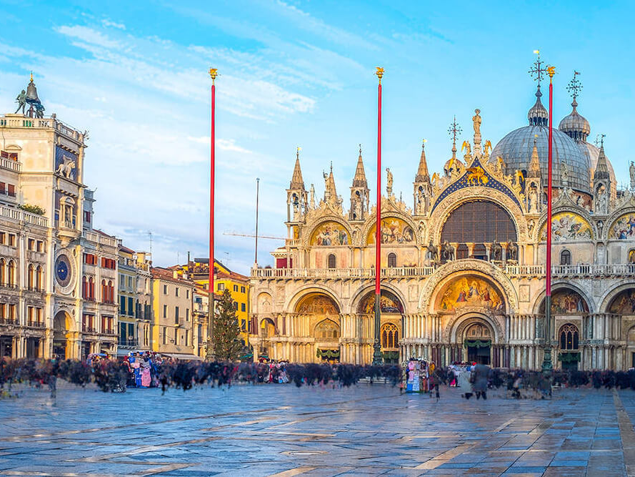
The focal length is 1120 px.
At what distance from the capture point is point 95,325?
247 ft

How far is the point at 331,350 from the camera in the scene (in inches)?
3145

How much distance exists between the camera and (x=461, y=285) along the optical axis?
2988 inches

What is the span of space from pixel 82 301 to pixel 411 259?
22535 millimetres

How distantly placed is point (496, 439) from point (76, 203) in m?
59.4

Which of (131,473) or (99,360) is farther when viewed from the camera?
(99,360)

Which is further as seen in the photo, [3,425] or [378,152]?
[378,152]

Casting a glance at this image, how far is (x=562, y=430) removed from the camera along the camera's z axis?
20.8 m

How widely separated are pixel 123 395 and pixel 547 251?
26731 millimetres

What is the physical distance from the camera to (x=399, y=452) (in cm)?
1623

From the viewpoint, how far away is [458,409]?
29547mm

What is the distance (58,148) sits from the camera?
2816 inches

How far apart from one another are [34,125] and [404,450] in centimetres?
5823

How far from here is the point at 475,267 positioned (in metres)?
73.3

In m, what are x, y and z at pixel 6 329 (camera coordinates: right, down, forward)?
(-17.72, 5.17, 64.19)

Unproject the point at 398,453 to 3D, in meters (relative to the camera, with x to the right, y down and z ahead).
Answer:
(1.18, 3.10, 16.11)

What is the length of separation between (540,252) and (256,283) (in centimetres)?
2023

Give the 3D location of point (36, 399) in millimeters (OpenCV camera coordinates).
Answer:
(-7418, 4250, 29782)

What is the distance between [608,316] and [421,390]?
34.2 m

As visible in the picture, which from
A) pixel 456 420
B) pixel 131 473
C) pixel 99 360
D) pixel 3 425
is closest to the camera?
pixel 131 473

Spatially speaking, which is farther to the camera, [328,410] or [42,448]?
[328,410]

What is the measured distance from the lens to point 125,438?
703 inches

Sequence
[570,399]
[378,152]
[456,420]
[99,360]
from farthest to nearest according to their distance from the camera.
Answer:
1. [378,152]
2. [99,360]
3. [570,399]
4. [456,420]
